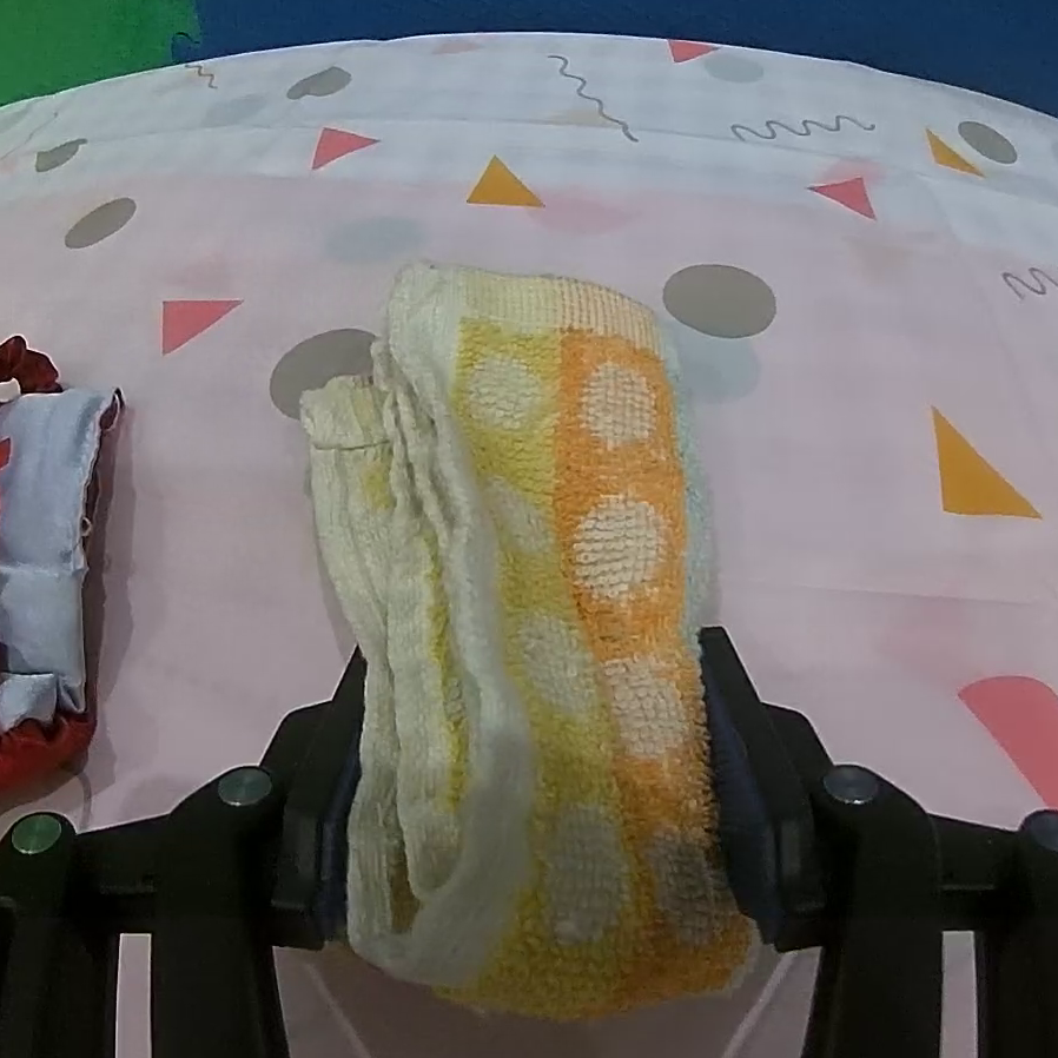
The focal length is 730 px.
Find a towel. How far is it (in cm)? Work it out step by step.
Position in the image: (507, 490)
Opposite edges: (362, 652), (698, 623)
Span in pixels = √((698 - 362)² + (652 - 623)²) = 337 px
Real span ≈ 4.9 cm
Distance from the camera = focal length × real span / span in pixels = 730 × 4.9 / 337 = 10.6 cm
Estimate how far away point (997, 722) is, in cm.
11.0
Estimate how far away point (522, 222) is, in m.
0.211
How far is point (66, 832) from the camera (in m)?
0.062
